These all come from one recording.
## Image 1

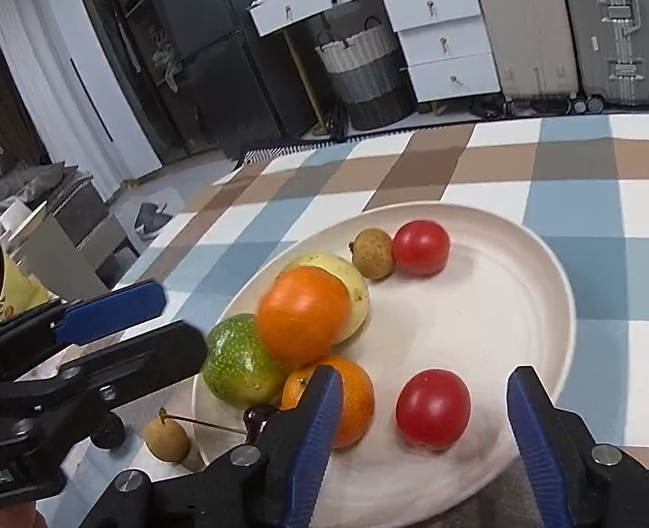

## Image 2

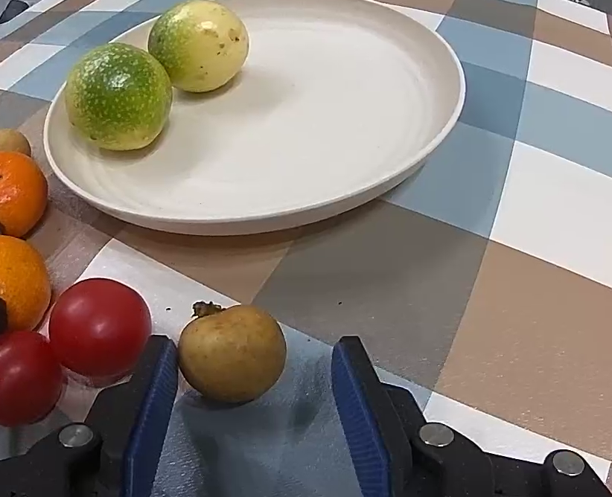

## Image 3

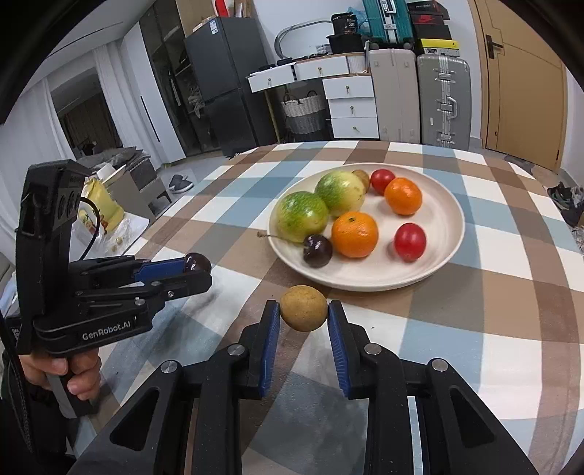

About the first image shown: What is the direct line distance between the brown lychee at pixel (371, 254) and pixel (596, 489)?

A string stretched from the brown lychee at pixel (371, 254) to pixel (596, 489) would measure 8.0 in.

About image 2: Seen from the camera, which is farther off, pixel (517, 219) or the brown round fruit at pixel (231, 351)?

Between pixel (517, 219) and the brown round fruit at pixel (231, 351), the more distant from the lens is pixel (517, 219).

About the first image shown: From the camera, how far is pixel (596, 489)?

Pixel (596, 489) appears at a camera distance of 2.2 in.

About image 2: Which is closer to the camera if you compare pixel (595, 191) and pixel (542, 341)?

Checking pixel (595, 191) against pixel (542, 341), the one with less depth is pixel (542, 341).

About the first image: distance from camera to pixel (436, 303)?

The estimated depth of pixel (436, 303) from the camera is 9.0 in.

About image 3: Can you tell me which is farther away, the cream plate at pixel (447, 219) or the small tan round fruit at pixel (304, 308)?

Of the cream plate at pixel (447, 219) and the small tan round fruit at pixel (304, 308), the more remote from the camera is the cream plate.

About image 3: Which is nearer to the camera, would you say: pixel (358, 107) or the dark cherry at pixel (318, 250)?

Checking pixel (358, 107) against the dark cherry at pixel (318, 250), the one with less depth is the dark cherry at pixel (318, 250).

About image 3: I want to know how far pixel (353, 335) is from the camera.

From the lens, pixel (353, 335) is about 3.6 in away.

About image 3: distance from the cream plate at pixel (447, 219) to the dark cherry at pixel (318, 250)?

Going straight from the cream plate at pixel (447, 219) to the dark cherry at pixel (318, 250) covers 5.9 in.

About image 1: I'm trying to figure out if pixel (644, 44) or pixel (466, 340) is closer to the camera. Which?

The nearer to the camera, of pixel (644, 44) and pixel (466, 340), is pixel (466, 340).

